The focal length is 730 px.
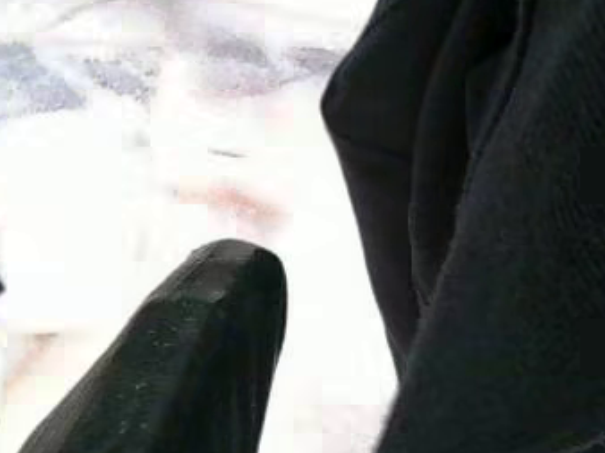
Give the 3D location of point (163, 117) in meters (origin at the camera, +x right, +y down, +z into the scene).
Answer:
(-0.156, -0.125, 0.872)

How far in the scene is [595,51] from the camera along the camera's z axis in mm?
61

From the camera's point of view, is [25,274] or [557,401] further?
[25,274]

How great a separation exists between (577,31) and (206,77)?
85.7 cm

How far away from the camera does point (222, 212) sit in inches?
32.26

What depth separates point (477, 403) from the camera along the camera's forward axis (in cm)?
8.0

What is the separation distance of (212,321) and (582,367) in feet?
0.120

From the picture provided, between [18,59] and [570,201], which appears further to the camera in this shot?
[18,59]

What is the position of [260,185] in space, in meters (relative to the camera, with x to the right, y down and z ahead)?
(-0.044, -0.046, 0.832)

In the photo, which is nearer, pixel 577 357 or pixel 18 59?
pixel 577 357

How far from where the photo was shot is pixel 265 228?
2.660 ft

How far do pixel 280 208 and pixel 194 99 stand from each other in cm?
17.5

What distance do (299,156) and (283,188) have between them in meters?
0.045

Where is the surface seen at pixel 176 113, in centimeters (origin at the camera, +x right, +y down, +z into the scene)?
(-14.2, -13.0, 87.3)

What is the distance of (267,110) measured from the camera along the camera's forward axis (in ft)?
2.868

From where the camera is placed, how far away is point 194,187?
834mm

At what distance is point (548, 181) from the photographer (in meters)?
0.067

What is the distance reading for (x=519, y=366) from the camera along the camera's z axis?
2.89 inches

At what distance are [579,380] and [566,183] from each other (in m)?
0.019

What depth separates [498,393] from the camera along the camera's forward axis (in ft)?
0.251

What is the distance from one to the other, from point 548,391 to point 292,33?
2.912ft
